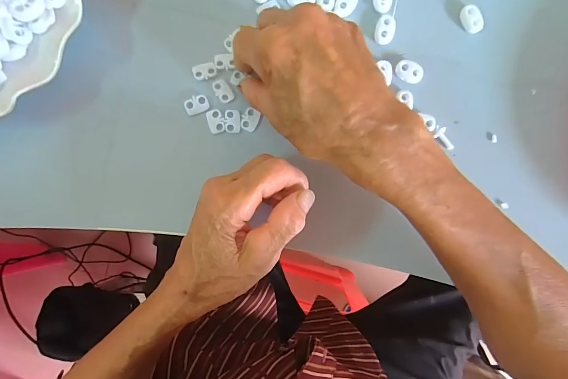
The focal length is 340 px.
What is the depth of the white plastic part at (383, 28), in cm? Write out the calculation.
Endpoints: (388, 14), (380, 45)
Actual span ≈ 2.5 cm
Apparent span = √((388 - 380)² + (45 - 14)²) = 32 px
Distance = focal length · actual span / apparent span = 340 · 2.5 / 32 = 26.6 cm
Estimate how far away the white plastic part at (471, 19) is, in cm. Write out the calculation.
Endpoints: (471, 4), (471, 34)
Actual span ≈ 2.4 cm
Apparent span = 34 - 4 = 30 px
Distance = focal length · actual span / apparent span = 340 · 2.4 / 30 = 27.2 cm
